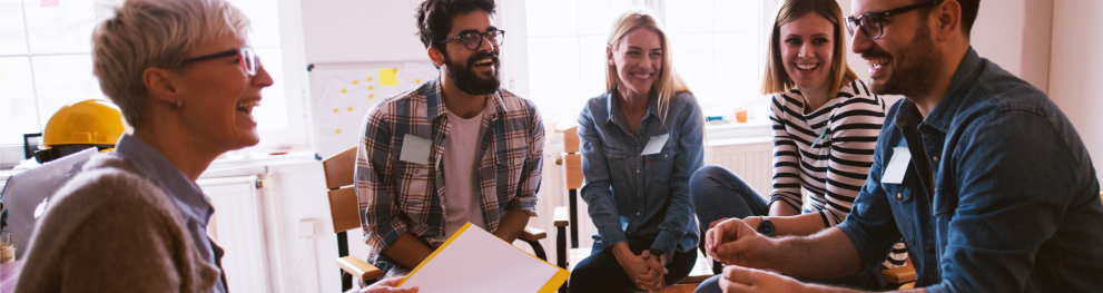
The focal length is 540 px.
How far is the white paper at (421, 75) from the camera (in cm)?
263.9
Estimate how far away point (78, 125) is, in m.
1.554
